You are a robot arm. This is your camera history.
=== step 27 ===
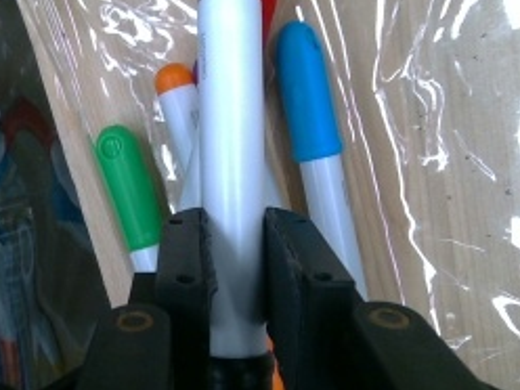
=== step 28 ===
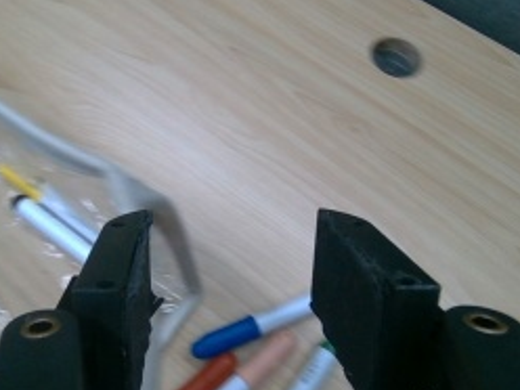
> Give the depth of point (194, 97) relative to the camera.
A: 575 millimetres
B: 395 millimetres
B
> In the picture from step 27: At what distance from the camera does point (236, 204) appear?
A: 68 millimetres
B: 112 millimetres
B
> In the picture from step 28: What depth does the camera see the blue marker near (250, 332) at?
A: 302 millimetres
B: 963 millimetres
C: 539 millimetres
A
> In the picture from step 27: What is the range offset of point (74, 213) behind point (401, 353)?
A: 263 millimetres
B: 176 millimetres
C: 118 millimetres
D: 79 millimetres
C
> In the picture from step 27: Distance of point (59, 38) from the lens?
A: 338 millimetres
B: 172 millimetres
B
